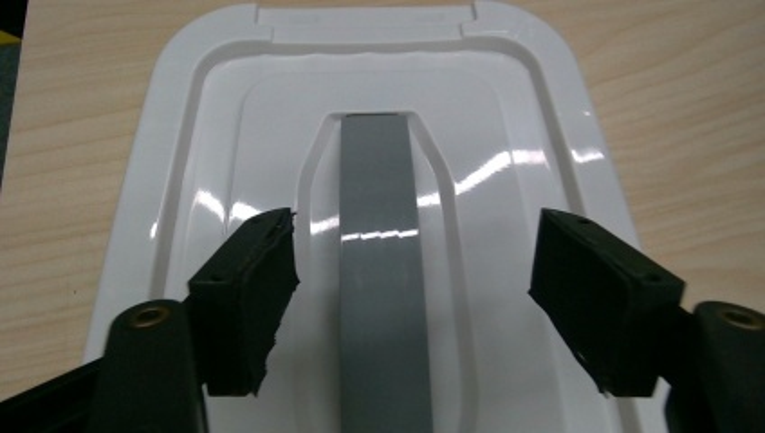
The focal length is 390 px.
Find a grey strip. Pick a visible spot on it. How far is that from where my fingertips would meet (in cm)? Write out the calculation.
Where the fingertips would meet: at (416, 242), depth ~ 11.4 cm
Grey strip: at (383, 327), depth ~ 11.8 cm
Ahead = object depth - fingertip depth = 11.8 - 11.4 = 0.4 cm
Right of the fingertips ~ -0.9 cm
Down from the fingertips ~ 2.6 cm
Distance = sqrt(ahead**2 + right**2 + down**2) = sqrt(0.4**2 + (-0.9)**2 + 2.6**2) = 2.8 cm
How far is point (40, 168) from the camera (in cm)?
14.6
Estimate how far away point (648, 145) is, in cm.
15.8
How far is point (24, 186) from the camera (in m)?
0.143
